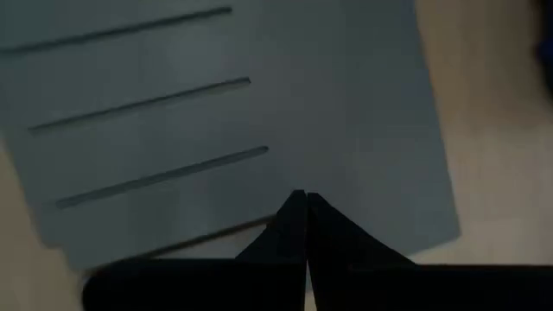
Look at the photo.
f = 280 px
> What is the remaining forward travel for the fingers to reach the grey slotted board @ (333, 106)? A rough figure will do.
about 6 cm
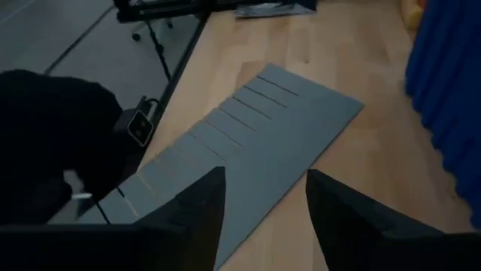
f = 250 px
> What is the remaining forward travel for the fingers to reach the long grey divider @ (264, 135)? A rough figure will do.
about 24 cm
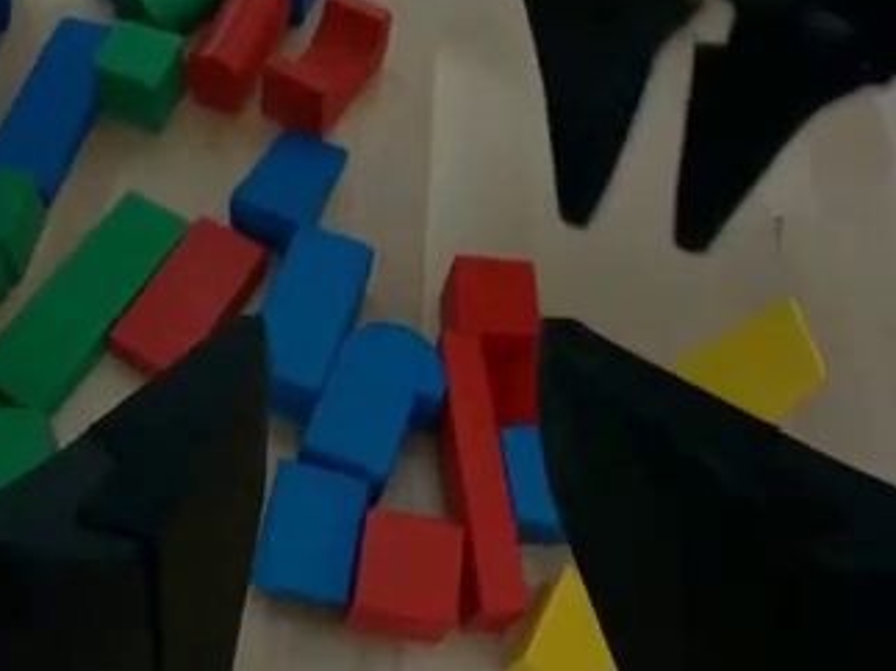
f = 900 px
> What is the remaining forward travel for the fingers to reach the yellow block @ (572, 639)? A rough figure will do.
about 11 cm
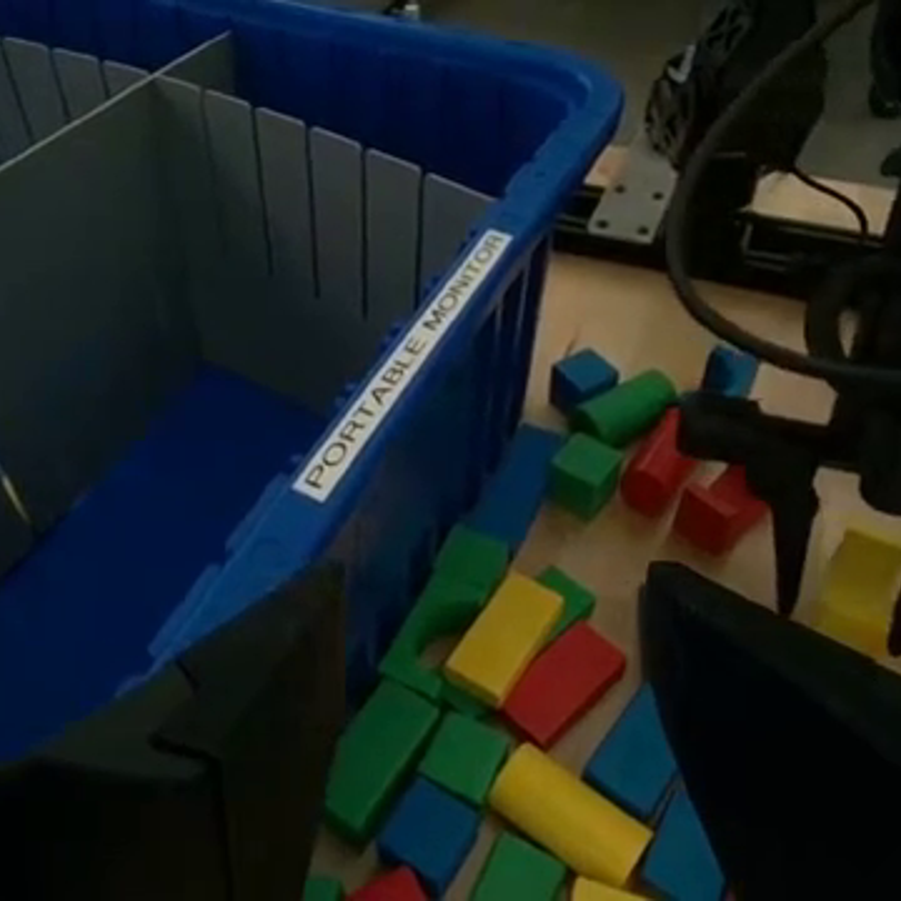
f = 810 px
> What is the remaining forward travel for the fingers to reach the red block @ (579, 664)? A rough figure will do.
about 22 cm
